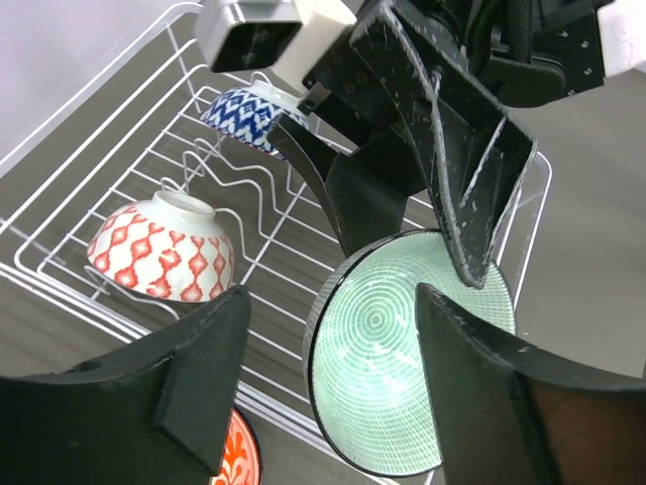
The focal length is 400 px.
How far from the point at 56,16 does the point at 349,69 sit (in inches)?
15.21

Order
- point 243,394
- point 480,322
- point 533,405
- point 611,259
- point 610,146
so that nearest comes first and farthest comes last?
point 533,405, point 480,322, point 243,394, point 611,259, point 610,146

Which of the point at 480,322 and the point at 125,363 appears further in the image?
the point at 480,322

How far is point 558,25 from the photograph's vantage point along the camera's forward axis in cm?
22.0

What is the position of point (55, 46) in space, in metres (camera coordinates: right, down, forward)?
(-0.291, -0.209, 0.416)

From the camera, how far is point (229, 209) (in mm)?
411

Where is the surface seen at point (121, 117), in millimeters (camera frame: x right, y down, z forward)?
(-242, -147, 458)

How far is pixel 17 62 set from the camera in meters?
0.391

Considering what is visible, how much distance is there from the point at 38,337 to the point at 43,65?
0.285m

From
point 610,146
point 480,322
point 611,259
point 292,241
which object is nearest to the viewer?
point 480,322

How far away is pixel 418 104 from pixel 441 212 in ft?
0.156

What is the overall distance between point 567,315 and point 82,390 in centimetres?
47.1

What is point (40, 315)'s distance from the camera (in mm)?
362

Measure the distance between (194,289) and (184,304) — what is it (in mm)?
89

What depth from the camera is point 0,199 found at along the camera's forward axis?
405 millimetres

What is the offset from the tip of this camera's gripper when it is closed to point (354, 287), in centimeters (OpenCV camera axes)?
(1.2, 0.3, 4.5)

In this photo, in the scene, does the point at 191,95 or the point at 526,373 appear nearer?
the point at 526,373

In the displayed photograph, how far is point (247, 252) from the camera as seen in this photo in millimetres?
397

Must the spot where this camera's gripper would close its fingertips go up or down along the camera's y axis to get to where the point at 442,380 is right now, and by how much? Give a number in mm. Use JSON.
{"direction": "down", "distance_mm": 19}

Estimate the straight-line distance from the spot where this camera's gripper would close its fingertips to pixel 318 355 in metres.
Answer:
0.052

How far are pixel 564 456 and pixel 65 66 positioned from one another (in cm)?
55.2

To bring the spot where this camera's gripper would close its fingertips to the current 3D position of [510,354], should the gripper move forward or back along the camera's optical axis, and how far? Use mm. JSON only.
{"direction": "back", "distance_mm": 68}

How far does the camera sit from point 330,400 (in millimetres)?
187

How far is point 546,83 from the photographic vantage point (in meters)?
0.236

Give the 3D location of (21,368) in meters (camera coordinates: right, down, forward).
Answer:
(-0.270, 0.110, 0.343)

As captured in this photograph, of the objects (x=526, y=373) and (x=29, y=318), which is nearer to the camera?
(x=526, y=373)

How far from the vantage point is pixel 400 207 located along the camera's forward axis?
0.261 metres
